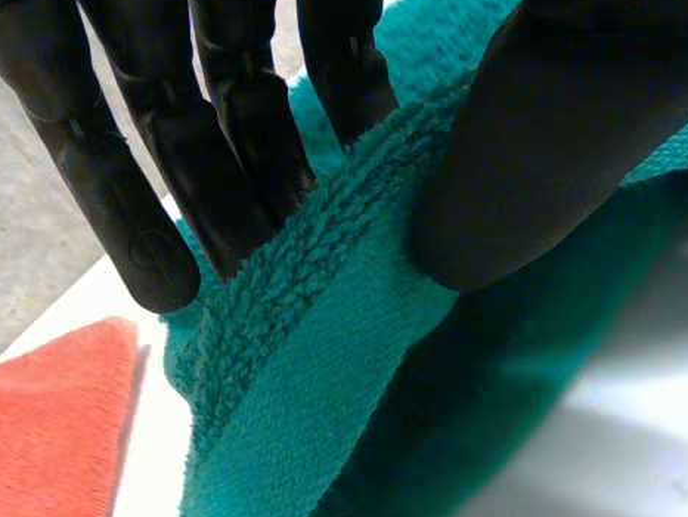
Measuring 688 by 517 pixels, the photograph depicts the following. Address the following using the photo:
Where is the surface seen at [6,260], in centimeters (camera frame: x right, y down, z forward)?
(-34.1, 0.2, 57.0)

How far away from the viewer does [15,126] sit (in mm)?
572

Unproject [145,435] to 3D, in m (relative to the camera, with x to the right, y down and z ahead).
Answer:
(-0.088, 0.078, 0.248)

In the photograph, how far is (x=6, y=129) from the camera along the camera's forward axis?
0.568 meters

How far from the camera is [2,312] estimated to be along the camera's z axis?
56.9 centimetres

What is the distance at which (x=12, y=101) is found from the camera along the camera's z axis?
22.47 inches

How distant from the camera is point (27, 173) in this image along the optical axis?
0.581 meters

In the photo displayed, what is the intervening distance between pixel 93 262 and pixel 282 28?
0.376m

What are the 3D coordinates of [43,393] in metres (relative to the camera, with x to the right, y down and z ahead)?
(-0.136, 0.061, 0.252)

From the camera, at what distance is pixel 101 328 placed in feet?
0.979

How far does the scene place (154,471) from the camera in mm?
225

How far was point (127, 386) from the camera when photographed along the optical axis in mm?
275

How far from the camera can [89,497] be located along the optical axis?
218 millimetres
